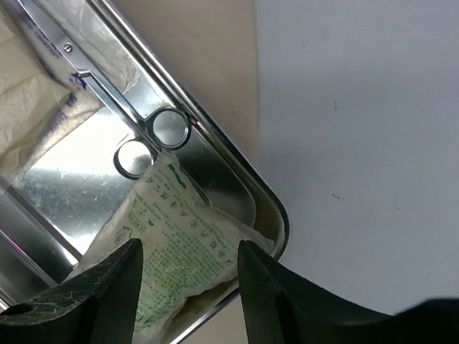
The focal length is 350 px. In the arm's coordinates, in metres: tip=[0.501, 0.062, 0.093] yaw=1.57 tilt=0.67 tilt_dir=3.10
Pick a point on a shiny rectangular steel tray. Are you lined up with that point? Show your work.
Shiny rectangular steel tray: at (17, 238)
Going straight down, the gripper lands at: (181, 218)
Offset right in the picture ≈ -0.109 m
Offset up in the picture ≈ -0.025 m
Picture right, in the arm's axes = (cos(yaw), sin(yaw)) = (cos(1.57), sin(1.57)) = (0.001, 1.000)
Picture up, in the arm's axes = (-sin(yaw), cos(yaw)) = (-1.000, 0.001)
Move = offset right × picture right + offset up × picture up = -0.109 × (0.001, 1.000) + (-0.025) × (-1.000, 0.001) = (0.025, -0.109) m
Goal = tip + move = (0.501, 0.062) + (0.025, -0.109) = (0.526, -0.047) m
Length of the move = √(0.025² + (-0.109)²) = 0.112 m
Lined up (within 0.02 m)? 0.112 ≥ 0.02, so no
